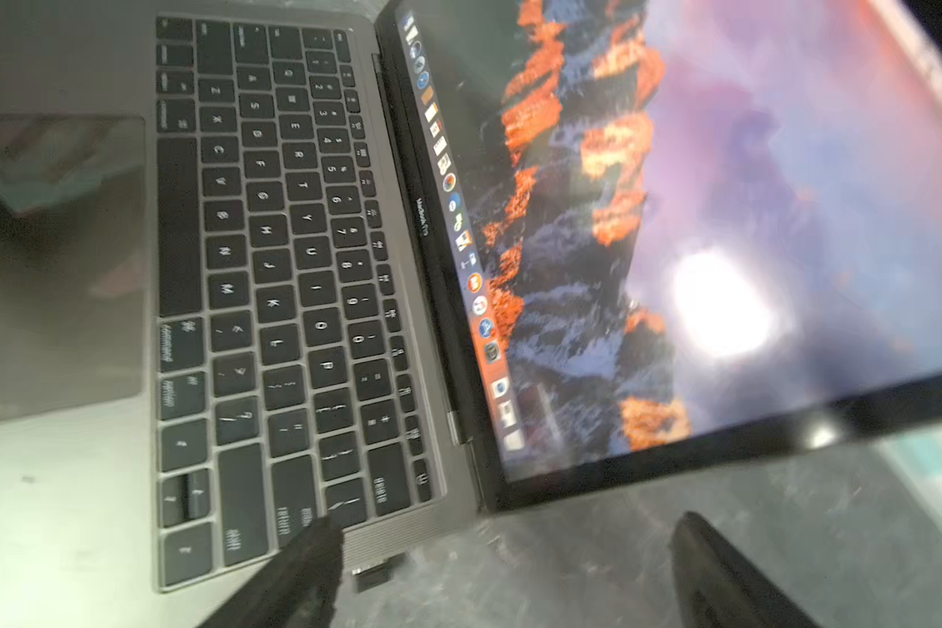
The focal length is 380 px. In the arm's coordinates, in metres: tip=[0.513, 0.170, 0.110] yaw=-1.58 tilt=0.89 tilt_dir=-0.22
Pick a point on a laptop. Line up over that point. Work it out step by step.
Laptop: pixel (432, 266)
Where the gripper would land: (457, 528)
Error right in the picture ≈ -0.023 m
Error up in the picture ≈ 0.119 m
Picture right, in the arm's axes = (cos(yaw), sin(yaw)) = (cos(-1.58), sin(-1.58)) = (-0.009, -1.000)
Picture up, in the arm's axes = (-sin(yaw), cos(yaw)) = (1.000, -0.009)
Move = error right × picture right + error up × picture up = -0.023 × (-0.009, -1.000) + 0.119 × (1.000, -0.009) = (0.119, 0.022) m
New position = tip + move = (0.513, 0.170) + (0.119, 0.022) = (0.632, 0.192) m
Distance to move = √(0.119² + 0.022²) = 0.121 m
Lined up before the move (within 0.02 m)? 0.121 ≥ 0.02, so no
